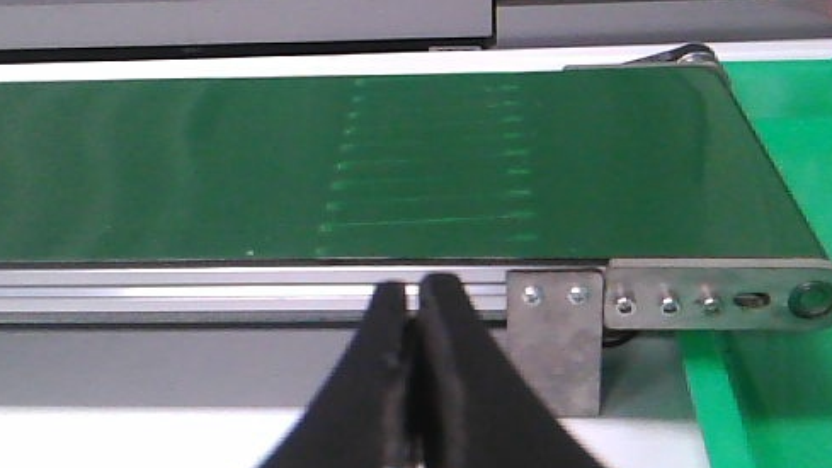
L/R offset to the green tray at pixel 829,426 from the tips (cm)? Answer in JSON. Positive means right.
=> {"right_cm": 14.7}
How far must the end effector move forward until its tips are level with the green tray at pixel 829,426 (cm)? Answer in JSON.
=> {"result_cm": 14.9}
